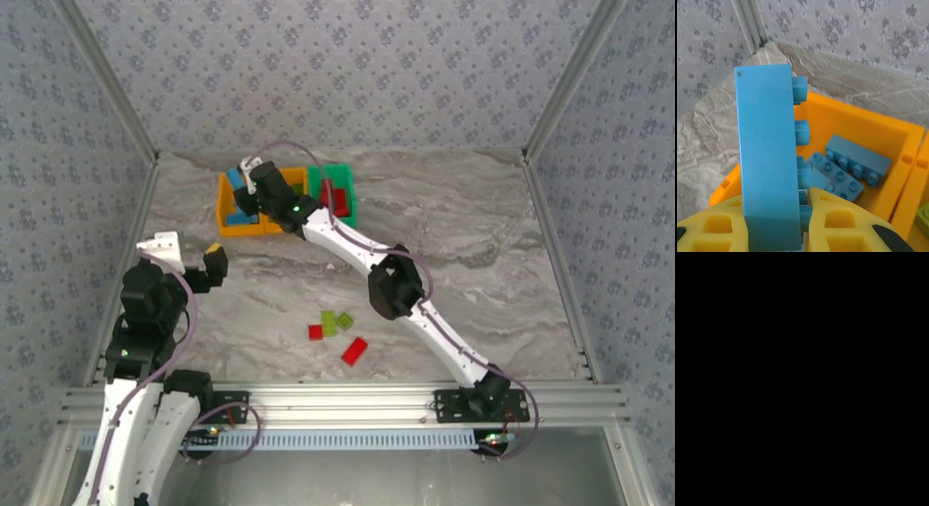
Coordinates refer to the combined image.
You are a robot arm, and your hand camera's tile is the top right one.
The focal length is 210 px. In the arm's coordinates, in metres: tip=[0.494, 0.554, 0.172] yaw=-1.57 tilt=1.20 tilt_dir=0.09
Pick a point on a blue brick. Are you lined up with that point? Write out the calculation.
Blue brick: pixel (766, 167)
Spot straight below the gripper: (777, 203)
Offset right in the picture ≈ 0.005 m (measured parallel to the ground, though from here the point appears left of the landing spot)
Offset up in the picture ≈ -0.002 m
Picture right, in the arm's axes = (cos(yaw), sin(yaw)) = (cos(-1.57), sin(-1.57)) = (0.001, -1.000)
Picture up, in the arm's axes = (-sin(yaw), cos(yaw)) = (1.000, 0.001)
Move = offset right · picture right + offset up · picture up = 0.005 · (0.001, -1.000) + (-0.002) · (1.000, 0.001) = (-0.002, -0.005) m
Target = tip + move = (0.494, 0.554) + (-0.002, -0.005) = (0.492, 0.549) m
Distance to move = √((-0.002)² + (-0.005)²) = 0.005 m
Lined up (within 0.02 m)? 0.005 < 0.02, so yes
